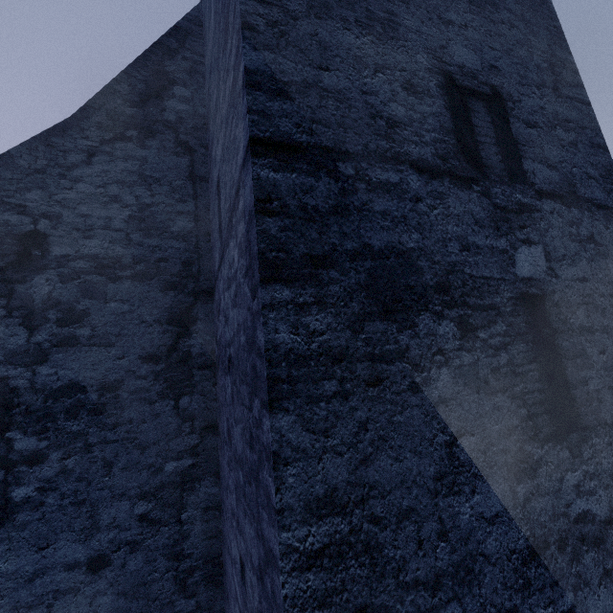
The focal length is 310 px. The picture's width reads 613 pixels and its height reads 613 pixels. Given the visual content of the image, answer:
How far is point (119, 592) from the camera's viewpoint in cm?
280

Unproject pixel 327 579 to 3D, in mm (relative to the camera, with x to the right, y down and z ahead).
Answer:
(76, 1010, 1132)

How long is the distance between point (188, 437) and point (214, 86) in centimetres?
370

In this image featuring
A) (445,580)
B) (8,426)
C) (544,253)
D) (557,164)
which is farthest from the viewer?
(8,426)

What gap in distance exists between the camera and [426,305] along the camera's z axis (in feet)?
5.31

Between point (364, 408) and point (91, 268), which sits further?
point (91, 268)

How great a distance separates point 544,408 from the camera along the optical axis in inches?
68.2

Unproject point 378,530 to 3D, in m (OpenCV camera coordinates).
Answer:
(0.29, 0.91, 1.24)

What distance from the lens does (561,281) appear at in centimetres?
208

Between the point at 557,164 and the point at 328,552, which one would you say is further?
the point at 557,164

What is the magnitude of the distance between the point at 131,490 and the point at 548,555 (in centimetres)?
333

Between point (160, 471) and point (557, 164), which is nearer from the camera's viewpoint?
point (557, 164)

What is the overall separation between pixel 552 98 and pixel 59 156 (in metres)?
5.07

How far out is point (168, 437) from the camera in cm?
323

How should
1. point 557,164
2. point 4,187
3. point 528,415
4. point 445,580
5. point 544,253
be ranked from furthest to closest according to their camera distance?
point 4,187 > point 557,164 > point 544,253 > point 528,415 > point 445,580

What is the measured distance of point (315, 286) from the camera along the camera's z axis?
4.64ft

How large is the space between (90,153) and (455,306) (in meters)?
4.34

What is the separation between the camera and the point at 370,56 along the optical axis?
6.43 ft

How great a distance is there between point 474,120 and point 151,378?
147 inches

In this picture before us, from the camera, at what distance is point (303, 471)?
1196 millimetres

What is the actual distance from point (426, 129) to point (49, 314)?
380 centimetres

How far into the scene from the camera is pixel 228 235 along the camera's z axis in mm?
2285

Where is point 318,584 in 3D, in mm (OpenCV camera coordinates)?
(44, 1015, 1118)
